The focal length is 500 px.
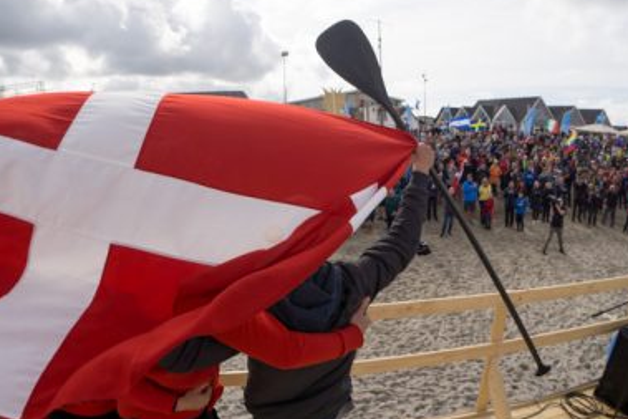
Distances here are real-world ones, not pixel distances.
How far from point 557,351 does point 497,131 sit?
28.9 meters

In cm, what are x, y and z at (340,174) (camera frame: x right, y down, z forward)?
(11, -15, 228)

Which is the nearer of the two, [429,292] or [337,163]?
[337,163]

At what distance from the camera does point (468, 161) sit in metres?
20.2

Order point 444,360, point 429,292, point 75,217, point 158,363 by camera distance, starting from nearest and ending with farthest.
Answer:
point 158,363 → point 75,217 → point 444,360 → point 429,292

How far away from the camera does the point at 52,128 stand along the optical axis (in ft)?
7.37

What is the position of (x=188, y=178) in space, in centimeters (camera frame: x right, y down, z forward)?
(-55, -14, 218)

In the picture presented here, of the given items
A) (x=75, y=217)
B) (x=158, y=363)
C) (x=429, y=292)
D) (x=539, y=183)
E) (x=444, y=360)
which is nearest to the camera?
(x=158, y=363)

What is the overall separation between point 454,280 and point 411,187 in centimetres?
1309

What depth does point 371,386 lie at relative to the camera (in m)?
9.62

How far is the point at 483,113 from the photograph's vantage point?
214 ft

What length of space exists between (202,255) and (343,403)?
0.96m

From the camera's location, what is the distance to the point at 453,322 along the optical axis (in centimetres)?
1252

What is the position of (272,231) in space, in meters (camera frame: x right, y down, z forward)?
(-0.17, 0.09, 2.02)

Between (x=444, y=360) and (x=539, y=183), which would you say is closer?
(x=444, y=360)

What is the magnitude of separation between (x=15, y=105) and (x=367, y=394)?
8.32 meters

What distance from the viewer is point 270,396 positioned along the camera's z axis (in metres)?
2.11

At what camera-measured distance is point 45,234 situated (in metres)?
2.06

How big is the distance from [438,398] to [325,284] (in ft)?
26.5

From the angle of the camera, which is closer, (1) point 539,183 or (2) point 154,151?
(2) point 154,151

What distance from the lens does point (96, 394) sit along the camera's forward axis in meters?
1.62

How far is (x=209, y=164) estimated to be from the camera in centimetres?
222

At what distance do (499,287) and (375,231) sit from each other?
1551 cm
